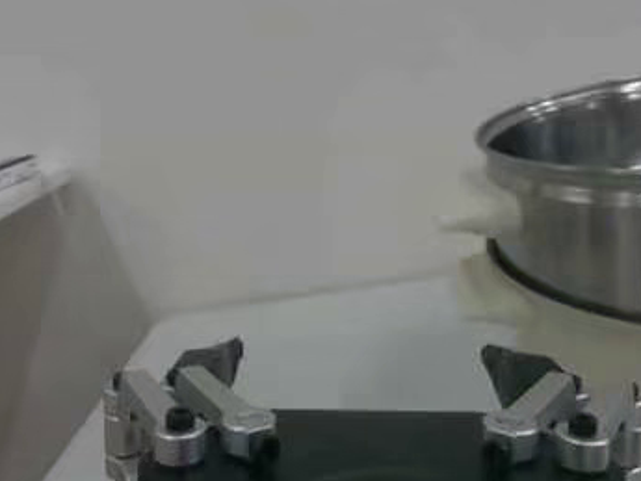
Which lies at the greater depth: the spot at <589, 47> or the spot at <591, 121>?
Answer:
the spot at <589, 47>
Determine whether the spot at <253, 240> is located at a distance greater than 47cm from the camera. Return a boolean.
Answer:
true
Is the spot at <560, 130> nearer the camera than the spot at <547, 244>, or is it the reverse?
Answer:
the spot at <547, 244>
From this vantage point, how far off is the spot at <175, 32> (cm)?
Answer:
approximately 67.4cm
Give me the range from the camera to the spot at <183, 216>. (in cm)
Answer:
approximately 75.0cm
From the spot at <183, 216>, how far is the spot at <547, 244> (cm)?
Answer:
approximately 51.6cm
